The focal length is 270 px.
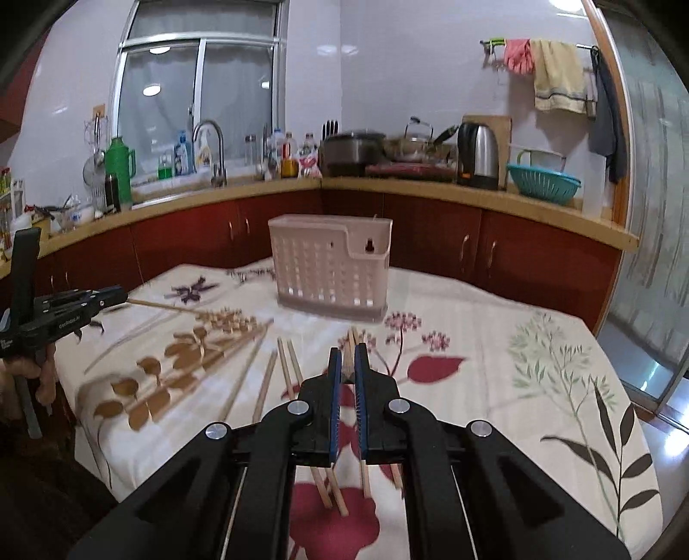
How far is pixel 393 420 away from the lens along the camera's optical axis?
7.0 centimetres

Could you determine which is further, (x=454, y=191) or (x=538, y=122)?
(x=538, y=122)

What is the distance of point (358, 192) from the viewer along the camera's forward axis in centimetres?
92.1

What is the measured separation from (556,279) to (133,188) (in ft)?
5.671

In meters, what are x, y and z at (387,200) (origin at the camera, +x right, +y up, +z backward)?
(0.135, 0.295, -0.821)

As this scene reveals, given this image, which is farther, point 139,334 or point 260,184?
point 260,184

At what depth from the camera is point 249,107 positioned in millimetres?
1335

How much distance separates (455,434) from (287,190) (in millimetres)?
1047

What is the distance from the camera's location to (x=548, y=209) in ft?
1.437

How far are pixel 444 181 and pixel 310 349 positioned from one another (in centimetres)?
91.3

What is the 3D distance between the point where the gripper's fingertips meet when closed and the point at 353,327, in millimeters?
263

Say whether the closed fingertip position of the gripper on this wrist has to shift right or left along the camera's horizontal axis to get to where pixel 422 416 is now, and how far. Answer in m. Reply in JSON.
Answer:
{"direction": "right", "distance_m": 0.021}

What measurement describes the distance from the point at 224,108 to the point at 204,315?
1530mm

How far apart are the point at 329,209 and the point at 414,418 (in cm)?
109.2

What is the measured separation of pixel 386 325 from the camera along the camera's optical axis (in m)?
0.394

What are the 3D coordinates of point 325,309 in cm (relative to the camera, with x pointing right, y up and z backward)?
(-3.2, -3.0, -41.4)

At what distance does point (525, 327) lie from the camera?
0.368 meters

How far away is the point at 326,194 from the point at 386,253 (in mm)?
799

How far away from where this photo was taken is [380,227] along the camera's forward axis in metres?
0.387

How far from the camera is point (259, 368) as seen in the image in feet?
1.012

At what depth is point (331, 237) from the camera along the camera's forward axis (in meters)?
0.357

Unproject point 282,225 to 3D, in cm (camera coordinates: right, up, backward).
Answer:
(-9.5, 9.6, -37.6)

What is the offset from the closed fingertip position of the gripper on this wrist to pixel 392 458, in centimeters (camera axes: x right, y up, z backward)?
(1.2, -0.9, 6.8)

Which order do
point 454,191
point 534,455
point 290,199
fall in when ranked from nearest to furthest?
1. point 534,455
2. point 454,191
3. point 290,199

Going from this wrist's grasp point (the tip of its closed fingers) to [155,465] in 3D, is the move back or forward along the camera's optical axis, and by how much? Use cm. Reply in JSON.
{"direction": "forward", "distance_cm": 3.2}

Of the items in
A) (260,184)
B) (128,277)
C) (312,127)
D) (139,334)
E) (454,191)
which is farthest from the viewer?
(312,127)
